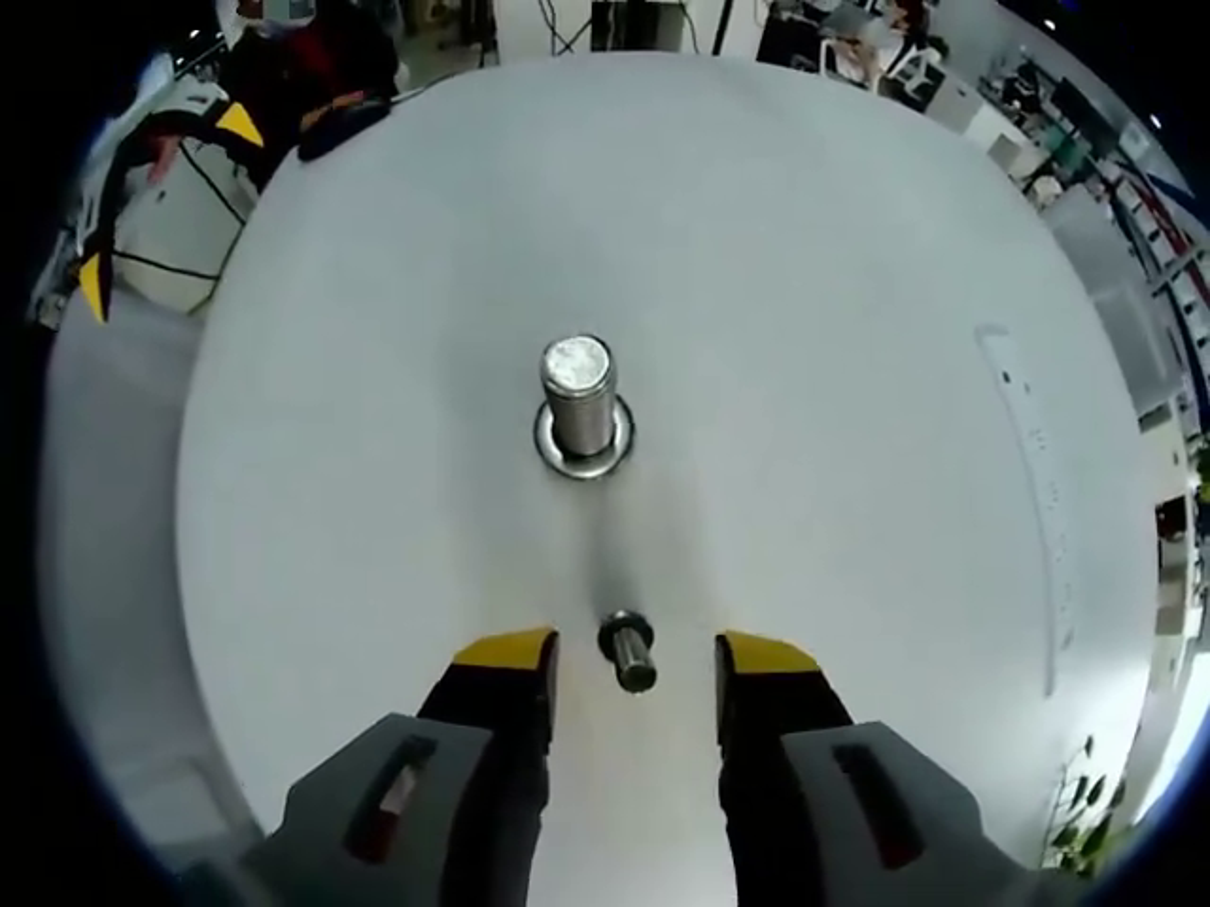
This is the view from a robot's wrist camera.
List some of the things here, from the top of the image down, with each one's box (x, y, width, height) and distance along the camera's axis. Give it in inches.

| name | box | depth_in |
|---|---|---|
| silver metal bolt | [541, 334, 75, 125] | 3.7 |
| silver metal bolt | [613, 627, 43, 66] | 4.5 |

